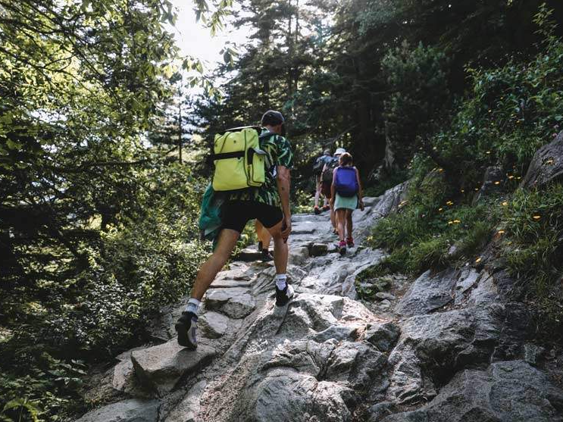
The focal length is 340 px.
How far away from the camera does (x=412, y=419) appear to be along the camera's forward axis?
223 cm

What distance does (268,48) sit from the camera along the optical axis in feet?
65.3

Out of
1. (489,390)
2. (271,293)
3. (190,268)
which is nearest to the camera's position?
(489,390)

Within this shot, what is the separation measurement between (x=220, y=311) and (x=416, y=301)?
8.43 feet

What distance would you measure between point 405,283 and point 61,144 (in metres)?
5.45

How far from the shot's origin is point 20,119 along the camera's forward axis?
161 inches

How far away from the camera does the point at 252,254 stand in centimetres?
721

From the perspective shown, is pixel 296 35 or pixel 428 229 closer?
pixel 428 229

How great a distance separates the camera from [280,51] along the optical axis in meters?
18.3

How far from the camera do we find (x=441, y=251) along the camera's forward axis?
4.70 meters

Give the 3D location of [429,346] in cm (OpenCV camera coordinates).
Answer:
(122, 112, 281)

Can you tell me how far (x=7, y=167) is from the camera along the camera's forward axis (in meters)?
3.57

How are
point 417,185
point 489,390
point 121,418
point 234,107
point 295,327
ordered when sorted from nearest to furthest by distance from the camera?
point 489,390
point 121,418
point 295,327
point 417,185
point 234,107

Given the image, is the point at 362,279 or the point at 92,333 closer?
the point at 92,333

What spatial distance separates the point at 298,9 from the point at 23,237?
1898cm

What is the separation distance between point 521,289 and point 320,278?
3209 mm

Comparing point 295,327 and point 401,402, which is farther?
point 295,327

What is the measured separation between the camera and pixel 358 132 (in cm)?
1775

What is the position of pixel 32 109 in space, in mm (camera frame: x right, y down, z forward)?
(-3321, -1357, 4615)

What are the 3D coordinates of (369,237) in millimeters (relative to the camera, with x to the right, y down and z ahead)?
(1913, 577, 7421)

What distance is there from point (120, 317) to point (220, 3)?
401cm

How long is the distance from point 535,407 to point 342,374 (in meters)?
1.31

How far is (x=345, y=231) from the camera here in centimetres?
729
